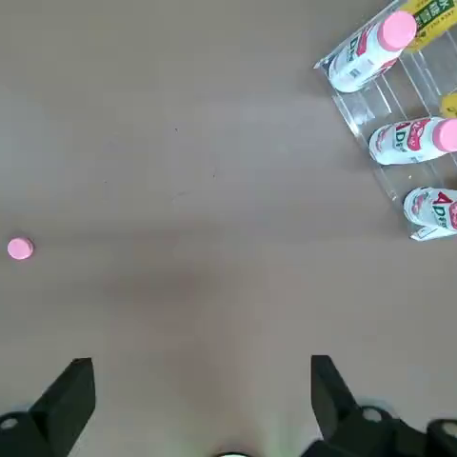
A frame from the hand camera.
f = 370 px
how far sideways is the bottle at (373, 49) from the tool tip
Roughly 18.8 centimeters to the right for the bottle at (373, 49).
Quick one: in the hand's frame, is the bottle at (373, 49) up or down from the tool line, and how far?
The TCP, moving up or down in gripper coordinates to center on the bottle at (373, 49), needs to go 24.0 centimeters up.
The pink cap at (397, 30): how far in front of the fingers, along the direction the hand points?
Still 29.4 centimeters.
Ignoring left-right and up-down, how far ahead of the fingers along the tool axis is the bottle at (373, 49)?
32.3 centimeters in the pointing direction.
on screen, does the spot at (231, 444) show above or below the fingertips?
In the photo, the spot at (231, 444) is below the fingertips.
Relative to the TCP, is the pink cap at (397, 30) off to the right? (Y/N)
Y
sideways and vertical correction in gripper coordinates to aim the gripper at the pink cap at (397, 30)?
To center the pink cap at (397, 30) on the tool axis, the gripper moves 20.3 centimeters to the right and 25.0 centimeters up.
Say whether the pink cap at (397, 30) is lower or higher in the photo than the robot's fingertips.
In the photo, the pink cap at (397, 30) appears higher than the robot's fingertips.
